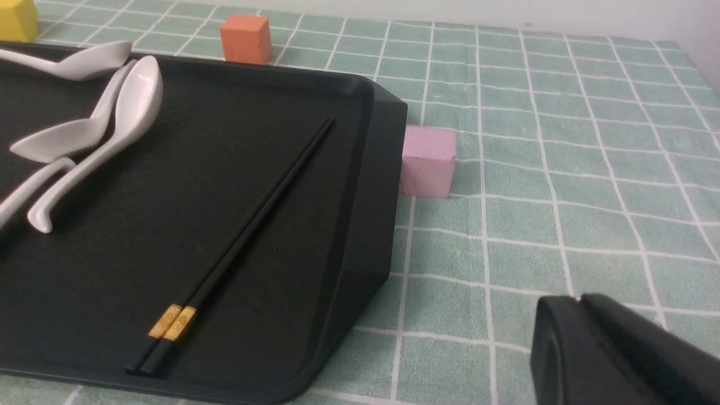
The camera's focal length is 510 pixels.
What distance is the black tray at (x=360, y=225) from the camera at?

27.8 cm

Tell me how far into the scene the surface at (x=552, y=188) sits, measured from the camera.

35.8 cm

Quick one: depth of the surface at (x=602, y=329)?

9.1 cm

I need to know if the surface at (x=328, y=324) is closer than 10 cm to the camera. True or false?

false

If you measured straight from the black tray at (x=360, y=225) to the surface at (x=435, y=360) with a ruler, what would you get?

8.1 cm

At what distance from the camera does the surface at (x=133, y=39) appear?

49.4 cm

